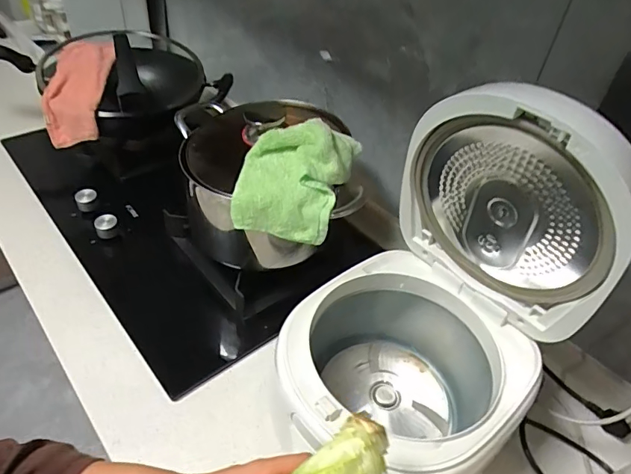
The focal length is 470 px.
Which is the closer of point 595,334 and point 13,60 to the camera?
point 595,334

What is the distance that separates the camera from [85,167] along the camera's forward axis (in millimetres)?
1039

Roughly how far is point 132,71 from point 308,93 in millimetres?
469

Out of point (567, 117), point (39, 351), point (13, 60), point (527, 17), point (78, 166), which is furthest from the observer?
point (39, 351)

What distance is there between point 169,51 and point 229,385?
2.569ft

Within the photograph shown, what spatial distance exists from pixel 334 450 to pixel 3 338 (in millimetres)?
1622

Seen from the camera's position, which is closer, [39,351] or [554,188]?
[554,188]

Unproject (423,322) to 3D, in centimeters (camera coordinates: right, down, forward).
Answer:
(14.8, 11.8, 64.4)

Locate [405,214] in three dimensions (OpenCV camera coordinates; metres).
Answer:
(0.116, -0.029, 0.604)

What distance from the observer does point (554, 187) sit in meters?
0.520

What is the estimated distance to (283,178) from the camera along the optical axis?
62.3cm

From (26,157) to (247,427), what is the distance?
84.6 cm

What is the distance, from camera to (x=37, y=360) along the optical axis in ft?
4.969

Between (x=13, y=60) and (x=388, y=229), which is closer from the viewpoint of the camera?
(x=388, y=229)

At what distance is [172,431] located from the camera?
59.9 centimetres

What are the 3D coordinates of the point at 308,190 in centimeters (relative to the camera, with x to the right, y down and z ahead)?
(-0.9, -6.1, 60.8)

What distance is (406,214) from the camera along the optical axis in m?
0.601

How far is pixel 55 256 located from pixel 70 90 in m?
0.298

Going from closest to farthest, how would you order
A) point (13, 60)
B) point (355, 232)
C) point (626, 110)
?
1. point (626, 110)
2. point (355, 232)
3. point (13, 60)

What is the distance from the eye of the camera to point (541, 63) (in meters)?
0.579

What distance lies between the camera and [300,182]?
612mm

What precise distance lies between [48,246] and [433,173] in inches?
28.95

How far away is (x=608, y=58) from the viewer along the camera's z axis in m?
0.522
